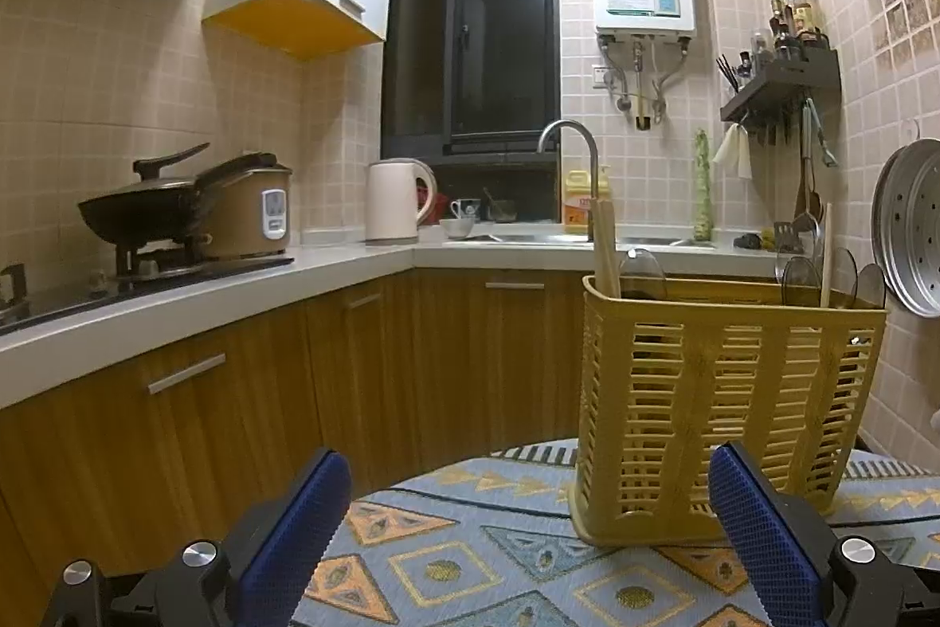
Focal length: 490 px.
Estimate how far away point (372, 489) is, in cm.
102.0
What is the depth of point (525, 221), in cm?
173.6
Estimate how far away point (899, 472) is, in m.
0.32
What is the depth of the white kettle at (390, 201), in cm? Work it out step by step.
True size ≈ 19.4 cm
Edges: (366, 201), (435, 201)
Apparent size = 435 - 366 = 69 px
Depth = focal length · true size / apparent size = 490 · 19.4 / 69 = 137.8 cm
